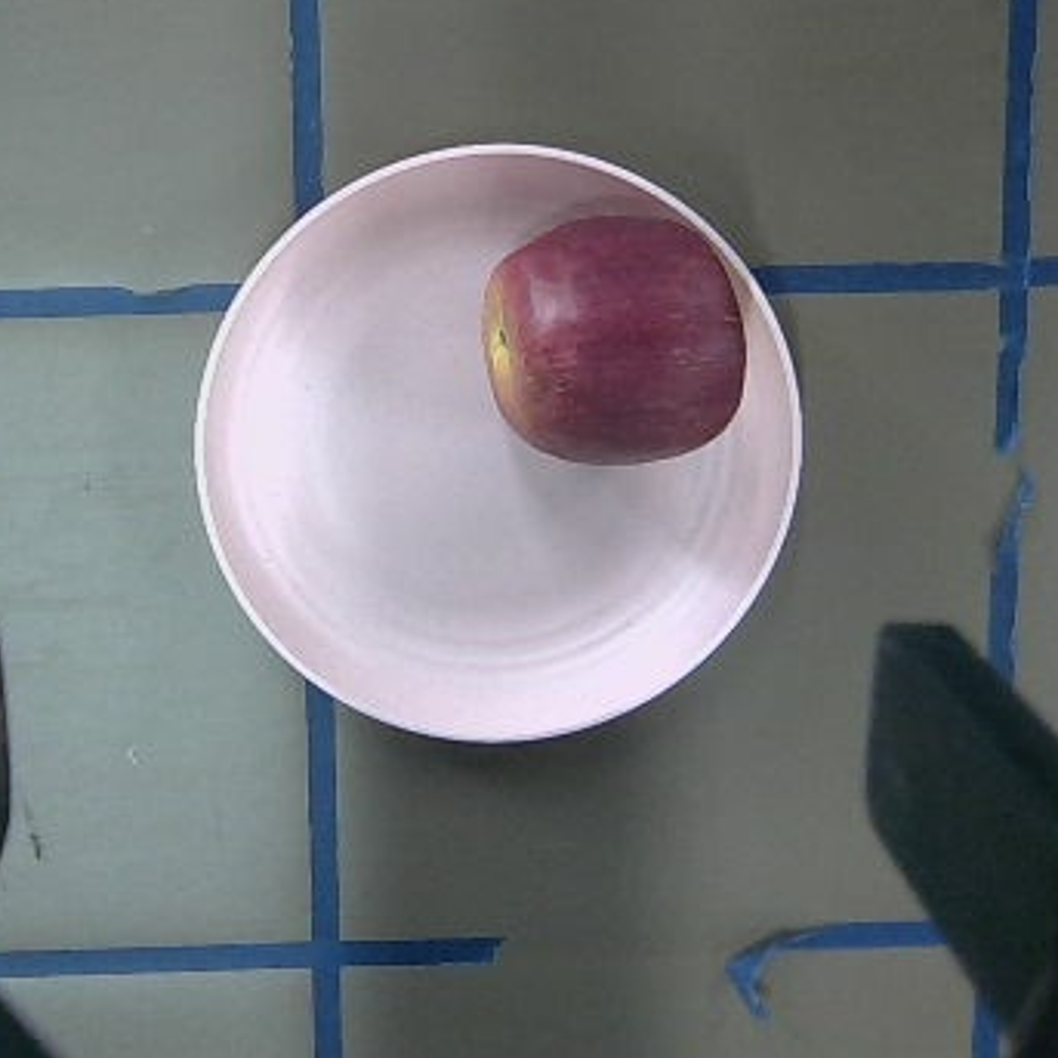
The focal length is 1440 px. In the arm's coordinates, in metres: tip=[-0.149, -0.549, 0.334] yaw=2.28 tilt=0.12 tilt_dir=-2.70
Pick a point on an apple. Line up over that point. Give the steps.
Apple: pixel (615, 343)
Spot straight below the gripper: (358, 348)
Error right in the image ≈ 0.072 m
Error up in the image ≈ 0.008 m
Image right, in the arm's axes = (cos(yaw), sin(yaw)) = (cos(2.28), sin(2.28)) = (-0.651, 0.759)
Image up, in the arm's axes = (-sin(yaw), cos(yaw)) = (-0.759, -0.651)
Move = error right × image right + error up × image up = 0.072 × (-0.651, 0.759) + 0.008 × (-0.759, -0.651) = (-0.053, 0.049) m
Goal = tip + move = (-0.149, -0.549) + (-0.053, 0.049) = (-0.202, -0.500) m
Length of the move = √((-0.053)² + 0.049²) = 0.072 m
Lined up to begin with (within 0.02 m)? 0.072 ≥ 0.02, so no
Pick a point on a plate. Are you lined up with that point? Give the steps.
Plate: pixel (340, 541)
Spot straight below the gripper: (358, 348)
Error right in the image ≈ -0.007 m
Error up in the image ≈ -0.065 m
Image right, in the arm's axes = (cos(yaw), sin(yaw)) = (cos(2.28), sin(2.28)) = (-0.651, 0.759)
Image up, in the arm's axes = (-sin(yaw), cos(yaw)) = (-0.759, -0.651)
Move = error right × image right + error up × image up = -0.007 × (-0.651, 0.759) + (-0.065) × (-0.759, -0.651) = (0.054, 0.037) m
Goal = tip + move = (-0.149, -0.549) + (0.054, 0.037) = (-0.095, -0.512) m
Length of the move = √(0.054² + 0.037²) = 0.065 m
Lined up (within 0.02 m)? 0.065 ≥ 0.02, so no
